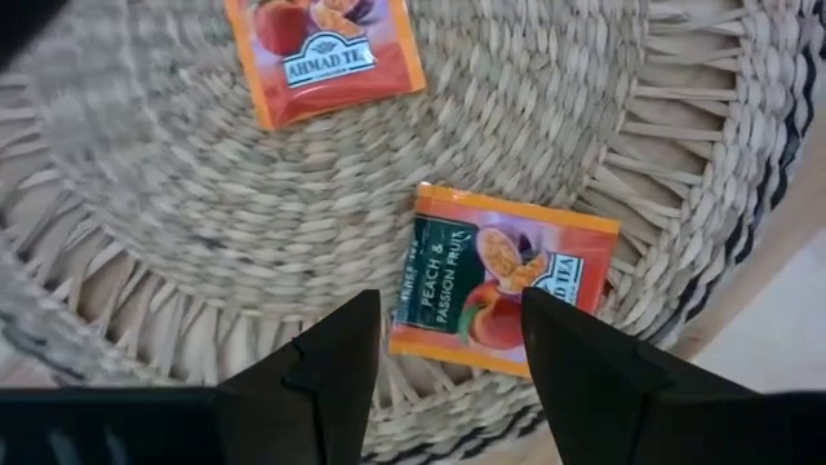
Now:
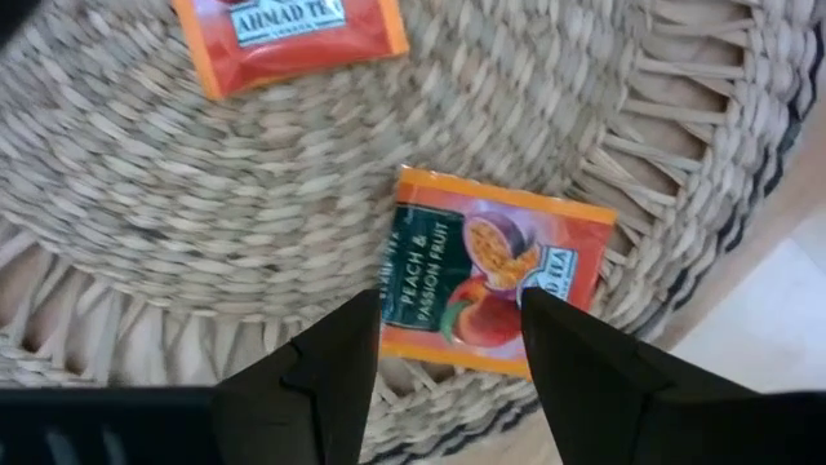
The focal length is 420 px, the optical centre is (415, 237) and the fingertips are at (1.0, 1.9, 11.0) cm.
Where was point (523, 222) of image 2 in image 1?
[531, 232]
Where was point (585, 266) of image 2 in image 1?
[591, 272]
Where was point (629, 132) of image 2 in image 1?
[629, 150]
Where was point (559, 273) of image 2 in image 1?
[566, 278]
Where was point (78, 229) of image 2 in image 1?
[156, 239]
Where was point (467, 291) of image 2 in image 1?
[481, 294]
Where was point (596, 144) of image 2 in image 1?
[598, 162]
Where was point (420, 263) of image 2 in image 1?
[438, 269]
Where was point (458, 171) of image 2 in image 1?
[472, 187]
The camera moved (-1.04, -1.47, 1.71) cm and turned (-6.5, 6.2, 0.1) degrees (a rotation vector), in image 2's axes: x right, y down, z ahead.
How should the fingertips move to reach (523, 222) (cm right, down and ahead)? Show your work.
In image 1: (531, 232)
Lens distortion: small
Corrected for the turn = (531, 232) rotated by (6.5, -6.2, -0.1) degrees = (484, 185)
Shift in x = 484 - 523 = -39 px
Pixels from centre = 484 - 415 = 69 px
Depth = (focal length · move right - pixels from centre · move ahead) / shift = (420 · (-1.04) - 69 · 1.71) / (-39) = (-436.8 - 117.99) / (-39) = -554.79 / (-39) = 14.2 cm
Right of the camera = (x - centre x) · depth / focal length = (523 - 415) · 14.2 / 420 = 3.7 cm
Down from the camera = (y - centre y) · depth / focal length = (222 - 237) · 14.2 / 420 = -0.5 cm
Offset = (right, down, depth) - fingertips = (3.7, -0.5, 14.2) - (1.0, 1.9, 11.0) = (2.7, -2.4, 3.2) cm
Is that point where the fingertips would close? no
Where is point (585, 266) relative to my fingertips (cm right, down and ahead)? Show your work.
In image 1: (591, 272)
Lens distortion: small
Corrected for the turn = (591, 272) rotated by (6.5, -6.2, -0.1) degrees = (539, 224)
Shift in x = 539 - 585 = -46 px
Pixels from centre = 539 - 415 = 124 px
Depth = (focal length · move right - pixels from centre · move ahead) / shift = (420 · (-1.04) - 124 · 1.71) / (-46) = (-436.8 - 212.04) / (-46) = -648.84 / (-46) = 14.1 cm
Right of the camera = (x - centre x) · depth / focal length = (585 - 415) · 14.1 / 420 = 5.7 cm
Down from the camera = (y - centre y) · depth / focal length = (266 - 237) · 14.1 / 420 = 1.0 cm
Offset = (right, down, depth) - fingertips = (5.7, 1.0, 14.1) - (1.0, 1.9, 11.0) = (4.7, -0.9, 3.1) cm
Is that point where the fingertips would close? no
